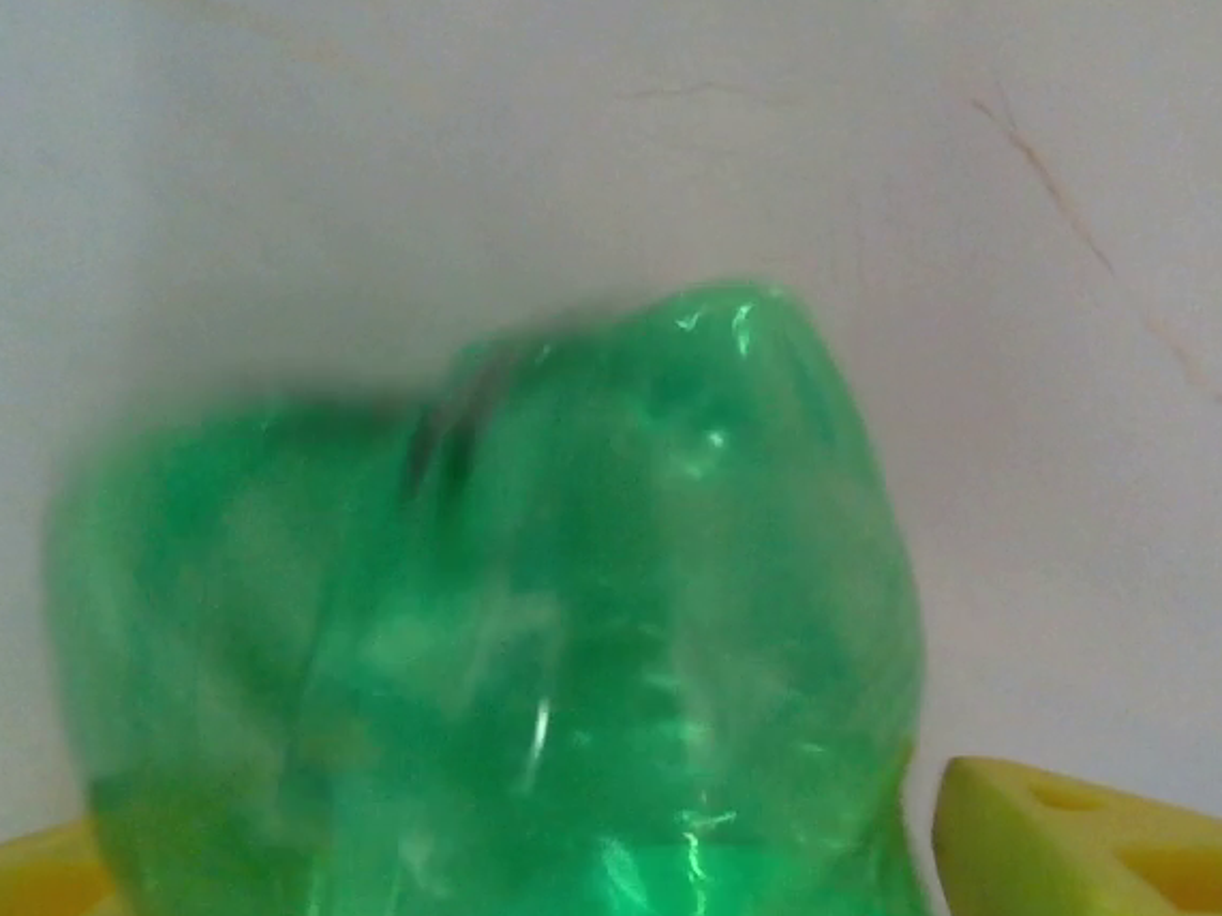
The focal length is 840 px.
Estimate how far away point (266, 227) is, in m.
0.085
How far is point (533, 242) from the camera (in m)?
0.096
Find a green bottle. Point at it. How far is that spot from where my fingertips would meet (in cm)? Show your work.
Where the fingertips would meet: at (627, 802), depth ≈ 9.4 cm
Green bottle: at (495, 692), depth ≈ 8.4 cm
Ahead = object depth - fingertip depth = 8.4 - 9.4 = -1.0 cm
Right of the fingertips ≈ -1.3 cm
Down from the fingertips ≈ -1.5 cm
Straight-line distance = √(ahead² + right² + down²) = √((-1.0)² + (-1.3)² + (-1.5)²) = 2.2 cm
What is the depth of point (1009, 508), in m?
0.128
